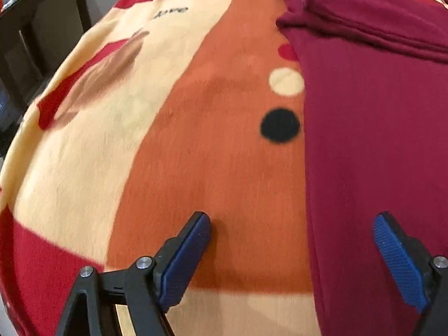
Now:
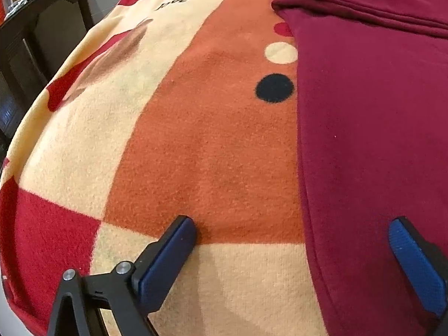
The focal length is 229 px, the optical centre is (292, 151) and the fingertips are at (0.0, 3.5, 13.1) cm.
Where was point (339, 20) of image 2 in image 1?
[347, 43]
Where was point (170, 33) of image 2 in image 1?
[167, 51]
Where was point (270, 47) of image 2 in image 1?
[275, 75]
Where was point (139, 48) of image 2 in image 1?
[134, 67]
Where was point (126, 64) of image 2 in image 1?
[120, 86]
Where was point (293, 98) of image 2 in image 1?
[299, 139]
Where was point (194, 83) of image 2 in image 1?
[194, 116]
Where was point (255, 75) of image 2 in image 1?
[259, 109]
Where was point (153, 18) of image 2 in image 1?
[150, 30]
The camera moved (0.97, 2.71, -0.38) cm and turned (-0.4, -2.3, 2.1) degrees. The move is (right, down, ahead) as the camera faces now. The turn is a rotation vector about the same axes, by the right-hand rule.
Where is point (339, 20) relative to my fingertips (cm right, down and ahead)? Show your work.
Same point in image 1: (347, 43)
Lens distortion: too large to triangulate
Depth by eye ~ 21.7 cm
Right of the camera ~ 5.1 cm
Down from the camera ~ -14.3 cm
From the fingertips = (right, down, depth) - fingertips = (5.1, -14.3, 21.7) - (0.0, 3.5, 13.1) = (5.1, -17.8, 8.6) cm
Between the fingers? no
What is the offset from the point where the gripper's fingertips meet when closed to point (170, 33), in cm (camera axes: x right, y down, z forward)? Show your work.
Same point in image 1: (167, 51)
Lens distortion: too large to triangulate
Depth by eye ~ 18.0 cm
Right of the camera ~ -12.1 cm
Down from the camera ~ -11.6 cm
From the fingertips = (right, down, depth) - fingertips = (-12.1, -11.6, 18.0) - (0.0, 3.5, 13.1) = (-12.1, -15.1, 4.9) cm
Between the fingers? no
